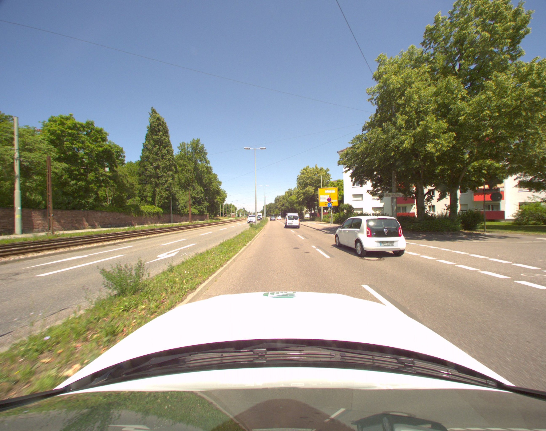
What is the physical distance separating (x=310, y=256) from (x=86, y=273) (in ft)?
22.0

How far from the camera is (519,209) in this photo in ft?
92.8

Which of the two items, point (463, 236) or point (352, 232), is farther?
point (463, 236)

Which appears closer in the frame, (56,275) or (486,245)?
(56,275)

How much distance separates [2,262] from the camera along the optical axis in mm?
7374

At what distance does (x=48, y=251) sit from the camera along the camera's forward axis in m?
9.51

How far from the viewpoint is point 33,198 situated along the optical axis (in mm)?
19553

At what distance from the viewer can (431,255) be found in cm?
735

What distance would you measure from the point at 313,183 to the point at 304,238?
44482mm

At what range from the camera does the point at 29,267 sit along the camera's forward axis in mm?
6581

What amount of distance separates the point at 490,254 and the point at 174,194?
4888 cm

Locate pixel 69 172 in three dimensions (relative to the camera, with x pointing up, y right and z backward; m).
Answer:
(4.66, -23.60, -23.27)

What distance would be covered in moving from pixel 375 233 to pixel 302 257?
252 cm

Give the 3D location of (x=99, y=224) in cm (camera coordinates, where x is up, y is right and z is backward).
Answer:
(-140, -2344, -2706)

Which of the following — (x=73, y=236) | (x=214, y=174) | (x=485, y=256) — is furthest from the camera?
(x=214, y=174)

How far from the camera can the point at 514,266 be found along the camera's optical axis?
5.78 metres

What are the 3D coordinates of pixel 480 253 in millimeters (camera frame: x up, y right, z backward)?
(-1441, 7600, -7635)

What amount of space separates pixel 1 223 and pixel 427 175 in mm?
36740

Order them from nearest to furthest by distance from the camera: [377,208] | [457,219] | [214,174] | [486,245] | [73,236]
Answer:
1. [486,245]
2. [457,219]
3. [73,236]
4. [377,208]
5. [214,174]

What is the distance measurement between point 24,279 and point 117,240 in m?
10.0

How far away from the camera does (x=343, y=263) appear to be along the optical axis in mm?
6232

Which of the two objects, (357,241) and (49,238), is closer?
(357,241)

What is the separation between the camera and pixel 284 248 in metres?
9.09
